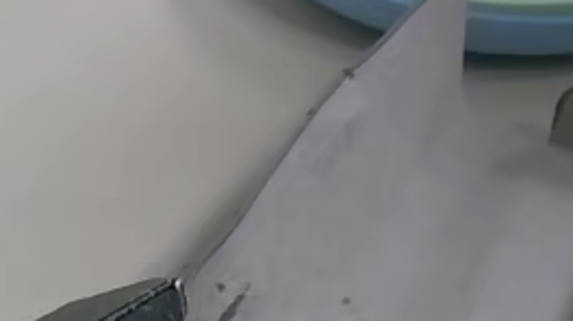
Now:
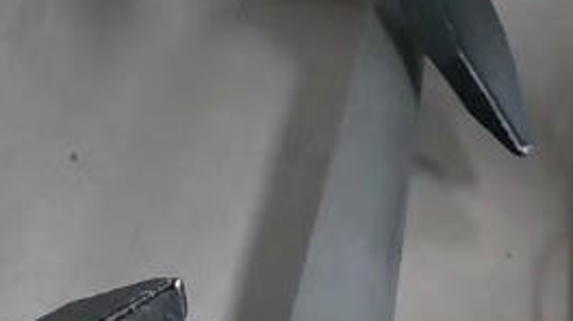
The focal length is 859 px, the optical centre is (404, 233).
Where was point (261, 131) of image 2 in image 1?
[548, 308]
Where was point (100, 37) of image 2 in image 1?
[398, 176]
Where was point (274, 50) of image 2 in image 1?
[572, 217]
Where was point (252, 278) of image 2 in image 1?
out of view
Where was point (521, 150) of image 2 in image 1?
out of view
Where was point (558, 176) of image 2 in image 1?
out of view
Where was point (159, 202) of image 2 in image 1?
out of view
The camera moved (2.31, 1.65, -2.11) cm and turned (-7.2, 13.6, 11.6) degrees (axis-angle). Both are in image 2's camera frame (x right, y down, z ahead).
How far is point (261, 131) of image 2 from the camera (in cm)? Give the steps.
Same point in image 1: (548, 308)
Lens distortion: small
With the camera's turn undone = (548, 308) rotated by (7.2, -13.6, -11.6) degrees = (345, 190)
Disparity in x = 345 − 261 = 84 px
Pixels from centre = 345 − 404 = -59 px
Depth = (focal length × move right − pixels from centre × move ahead) / disparity = (859 × 2.31 − (-59) × (-2.11)) / 84 = (1984.29 − 124.49) / 84 = 1859.8 / 84 = 22.1 cm
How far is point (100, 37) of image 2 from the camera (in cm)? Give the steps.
Same point in image 1: (398, 176)
Lens distortion: small
With the camera's turn undone = (398, 176) rotated by (7.2, -13.6, -11.6) degrees = (166, 87)
Disparity in x = 166 − 100 = 66 px
Pixels from centre = 166 − 404 = -238 px
Depth = (focal length × move right − pixels from centre × move ahead) / disparity = (859 × 2.31 − (-238) × (-2.11)) / 66 = (1984.29 − 502.18) / 66 = 1482.11 / 66 = 22.5 cm
